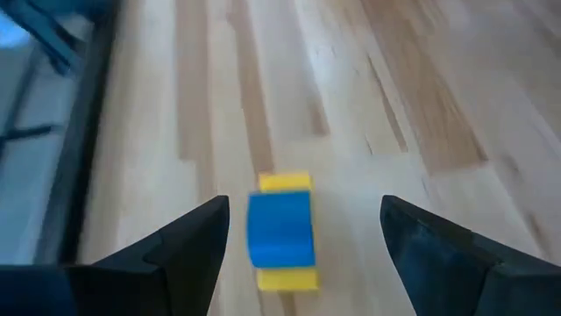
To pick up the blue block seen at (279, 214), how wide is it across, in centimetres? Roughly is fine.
Around 3 centimetres.

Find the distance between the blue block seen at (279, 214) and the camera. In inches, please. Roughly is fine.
Around 5 inches.

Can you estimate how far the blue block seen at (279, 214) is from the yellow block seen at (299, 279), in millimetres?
Around 35 millimetres.

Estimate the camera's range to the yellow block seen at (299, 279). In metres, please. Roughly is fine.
Around 0.14 metres.

